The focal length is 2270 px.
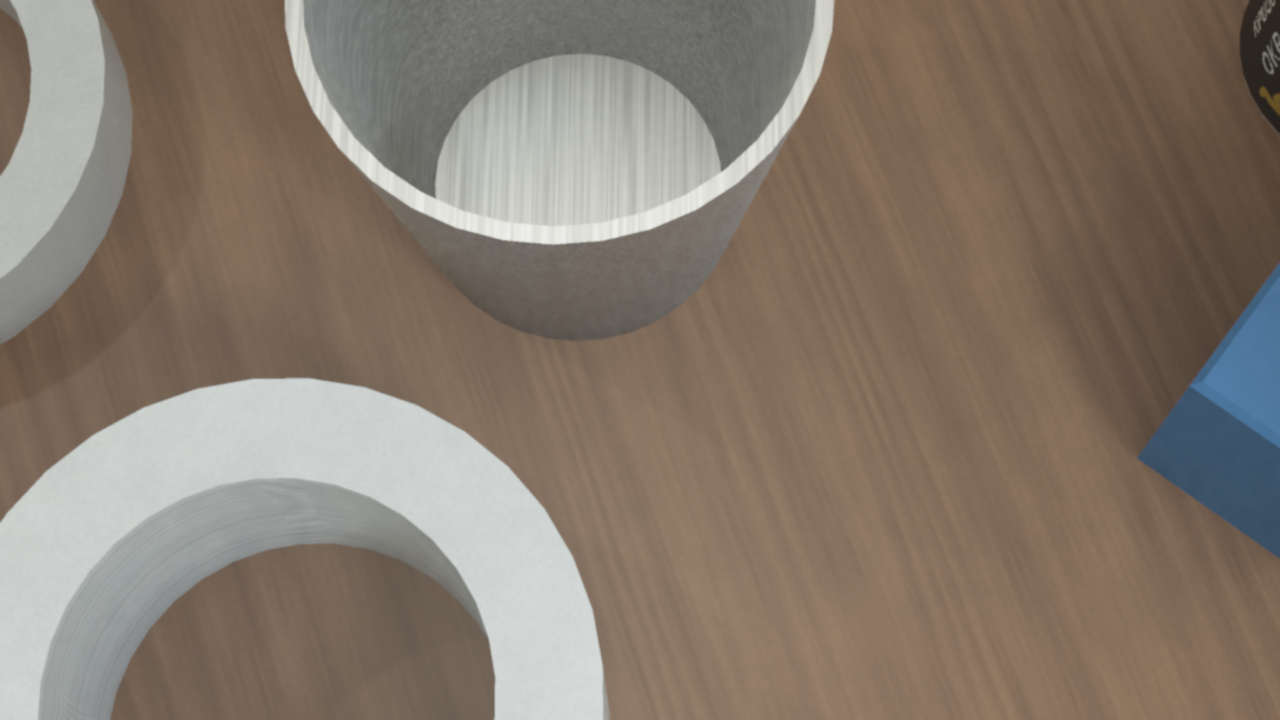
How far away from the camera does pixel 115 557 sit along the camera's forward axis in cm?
39.0

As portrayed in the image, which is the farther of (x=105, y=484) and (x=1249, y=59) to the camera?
(x=1249, y=59)

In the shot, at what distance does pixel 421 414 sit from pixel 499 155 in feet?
0.265

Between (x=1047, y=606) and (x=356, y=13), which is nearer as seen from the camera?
(x=356, y=13)

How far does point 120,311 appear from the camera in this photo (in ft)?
1.473

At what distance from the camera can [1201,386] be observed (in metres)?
0.391

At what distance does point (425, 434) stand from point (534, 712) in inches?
2.03

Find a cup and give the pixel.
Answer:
(563,138)

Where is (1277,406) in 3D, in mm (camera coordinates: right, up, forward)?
(109, -8, 389)

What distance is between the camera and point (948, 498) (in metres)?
0.435

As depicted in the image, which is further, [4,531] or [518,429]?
[518,429]

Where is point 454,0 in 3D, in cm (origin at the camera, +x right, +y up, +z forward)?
(-3.5, 6.8, 43.0)

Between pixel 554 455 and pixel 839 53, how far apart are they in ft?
0.337

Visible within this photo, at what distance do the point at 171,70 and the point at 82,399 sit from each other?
7.2 cm

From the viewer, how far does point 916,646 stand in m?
0.426

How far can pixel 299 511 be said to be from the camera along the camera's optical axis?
410 mm

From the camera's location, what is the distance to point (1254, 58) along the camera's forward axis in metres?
0.448

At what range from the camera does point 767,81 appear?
1.342ft
